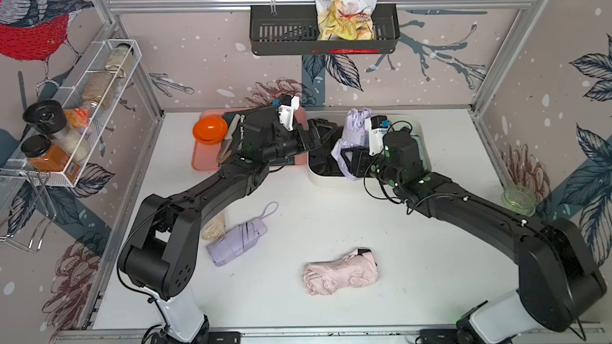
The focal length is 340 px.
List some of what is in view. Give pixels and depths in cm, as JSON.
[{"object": "black lidded spice jar", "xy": [44, 117], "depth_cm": 62.6}, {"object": "white wire spice rack", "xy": [83, 108], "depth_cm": 71.4}, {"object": "orange spice jar", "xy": [41, 156], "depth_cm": 60.5}, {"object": "pink folded umbrella", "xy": [360, 267], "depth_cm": 81.4}, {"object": "pink plastic tray", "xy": [206, 112], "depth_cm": 120.9}]
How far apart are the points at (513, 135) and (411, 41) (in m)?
0.458
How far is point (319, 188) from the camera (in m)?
1.007
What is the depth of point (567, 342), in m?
0.768
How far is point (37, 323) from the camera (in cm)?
72.6
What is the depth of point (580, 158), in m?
0.816
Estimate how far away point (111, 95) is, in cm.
81.8
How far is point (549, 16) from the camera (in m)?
0.946
